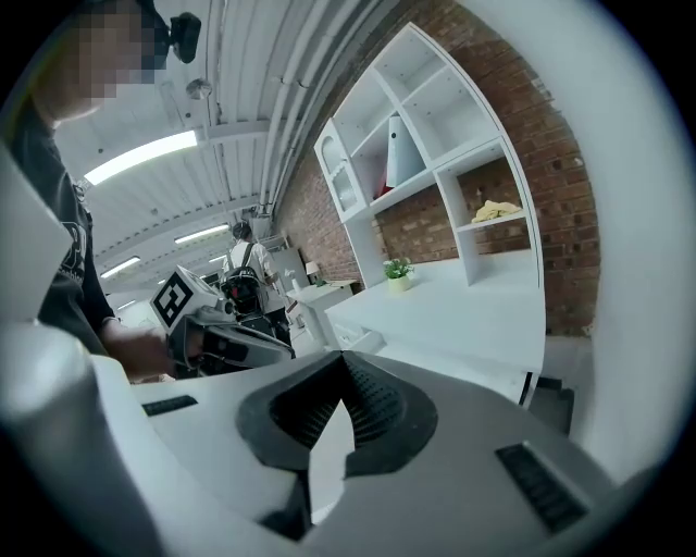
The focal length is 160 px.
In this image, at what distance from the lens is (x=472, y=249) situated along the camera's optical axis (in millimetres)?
628

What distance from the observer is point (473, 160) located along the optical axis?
1.497ft

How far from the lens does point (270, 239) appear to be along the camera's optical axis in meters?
3.59

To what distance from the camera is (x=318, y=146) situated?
1039mm

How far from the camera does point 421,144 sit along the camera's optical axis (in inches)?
20.61

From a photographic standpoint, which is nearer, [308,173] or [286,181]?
[308,173]

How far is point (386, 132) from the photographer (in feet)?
2.22

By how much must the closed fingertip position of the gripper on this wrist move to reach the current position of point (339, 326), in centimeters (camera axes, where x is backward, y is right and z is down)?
(-82.7, -2.2, 26.5)

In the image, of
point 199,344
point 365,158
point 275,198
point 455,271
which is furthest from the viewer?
point 275,198

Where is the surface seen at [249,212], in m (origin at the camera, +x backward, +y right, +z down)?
(-3.711, -2.419, -1.523)

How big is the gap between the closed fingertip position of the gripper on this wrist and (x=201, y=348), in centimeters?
16.7

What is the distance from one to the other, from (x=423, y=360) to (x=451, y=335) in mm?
166

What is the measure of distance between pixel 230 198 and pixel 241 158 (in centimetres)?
128.3

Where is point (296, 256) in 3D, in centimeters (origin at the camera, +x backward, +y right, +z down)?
(-314.5, -95.1, -32.2)

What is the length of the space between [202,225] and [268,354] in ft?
14.86

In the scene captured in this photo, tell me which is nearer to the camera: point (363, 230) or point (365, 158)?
point (365, 158)

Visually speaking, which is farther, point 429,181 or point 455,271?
point 455,271

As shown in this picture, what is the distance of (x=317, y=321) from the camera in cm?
167.3

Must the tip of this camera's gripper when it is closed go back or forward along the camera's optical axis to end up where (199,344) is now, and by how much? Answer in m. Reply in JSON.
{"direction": "forward", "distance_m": 0.037}

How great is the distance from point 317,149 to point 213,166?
200.3 centimetres

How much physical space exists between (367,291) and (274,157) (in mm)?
2124

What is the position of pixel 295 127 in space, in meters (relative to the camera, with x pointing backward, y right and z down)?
(-1.432, -0.548, -1.605)

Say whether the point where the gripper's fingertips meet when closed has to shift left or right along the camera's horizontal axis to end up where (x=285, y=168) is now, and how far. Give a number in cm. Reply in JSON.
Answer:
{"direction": "left", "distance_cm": 85.8}

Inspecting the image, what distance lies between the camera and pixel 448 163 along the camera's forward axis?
19.01 inches

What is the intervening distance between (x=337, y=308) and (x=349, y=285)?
2.621ft

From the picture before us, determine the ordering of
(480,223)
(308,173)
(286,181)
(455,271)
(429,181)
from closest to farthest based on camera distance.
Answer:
(480,223)
(429,181)
(455,271)
(308,173)
(286,181)

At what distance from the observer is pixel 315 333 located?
6.996ft
